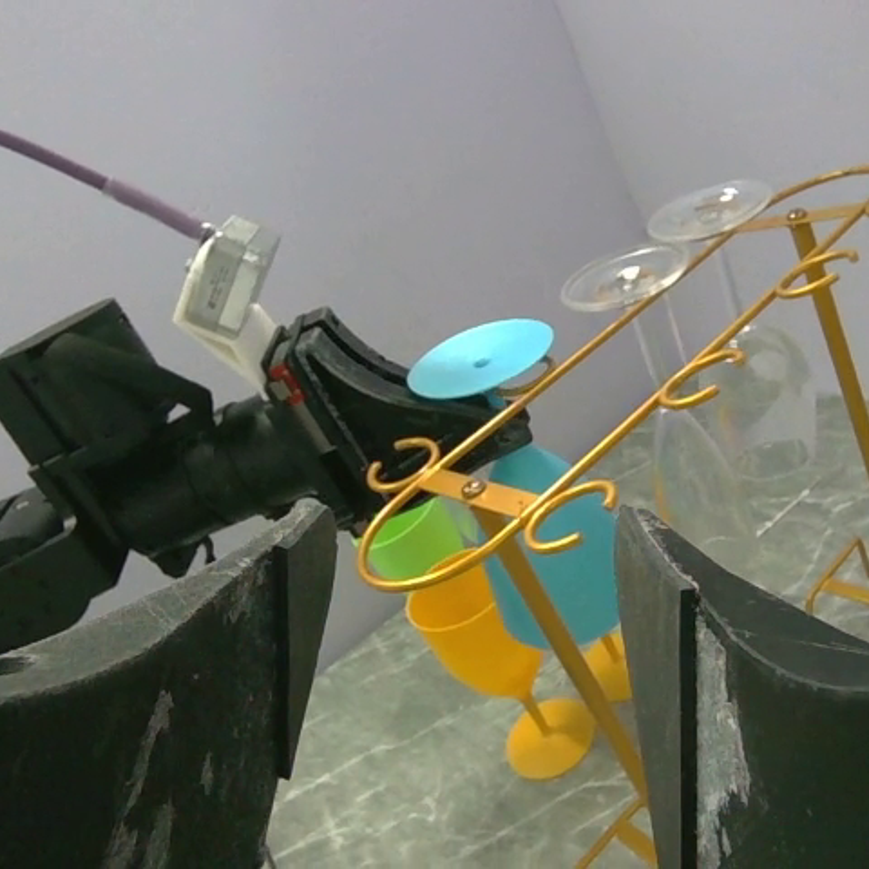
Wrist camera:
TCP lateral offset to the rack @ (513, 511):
Right by 1 cm
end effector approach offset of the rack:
8 cm
